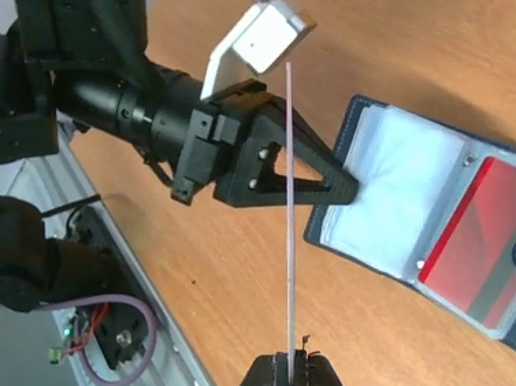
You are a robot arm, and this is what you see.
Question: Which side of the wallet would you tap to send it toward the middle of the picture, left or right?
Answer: right

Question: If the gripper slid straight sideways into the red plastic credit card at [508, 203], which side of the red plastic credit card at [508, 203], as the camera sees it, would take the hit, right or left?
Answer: left

